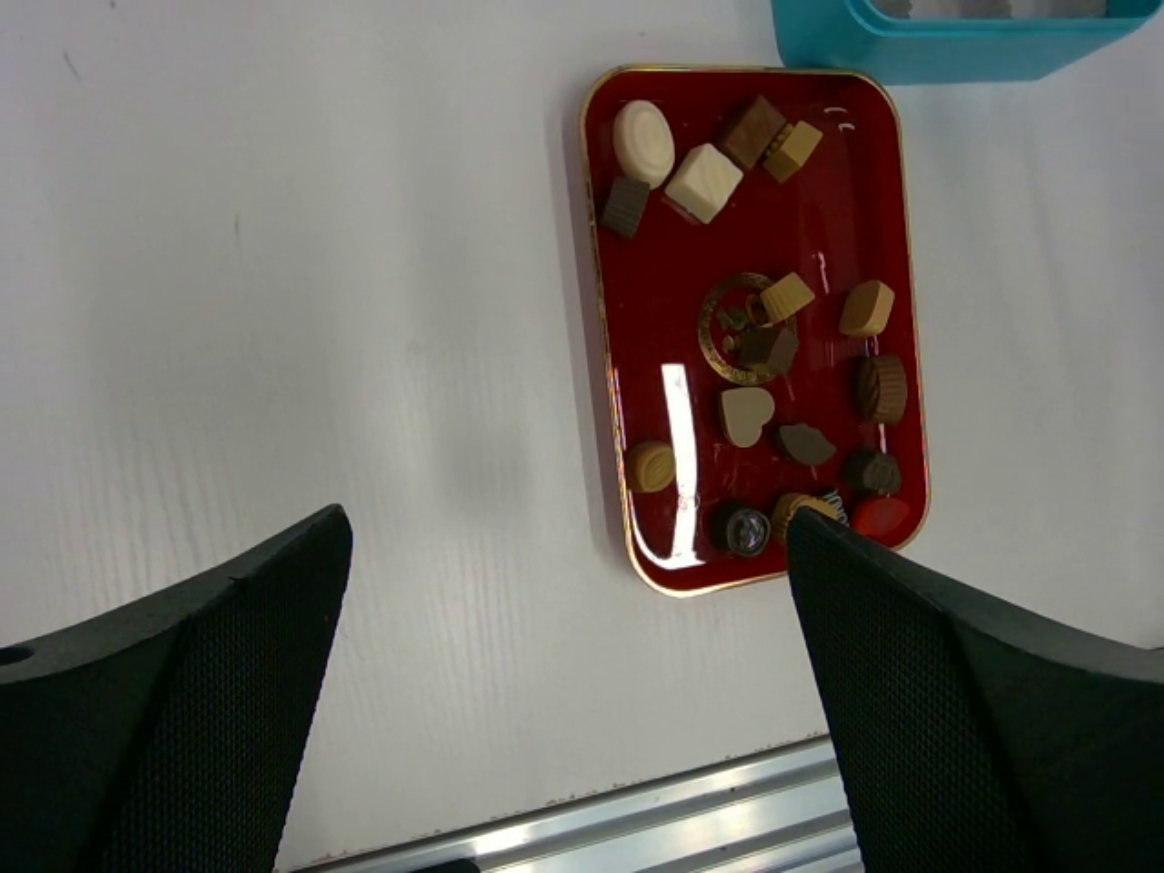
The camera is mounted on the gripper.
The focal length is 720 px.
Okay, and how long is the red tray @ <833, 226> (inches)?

9 in

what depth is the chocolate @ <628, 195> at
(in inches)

12 in

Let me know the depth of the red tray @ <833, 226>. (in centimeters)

36 cm

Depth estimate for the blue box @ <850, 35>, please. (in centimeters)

32 cm

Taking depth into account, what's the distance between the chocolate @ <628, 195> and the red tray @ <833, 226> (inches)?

5 in

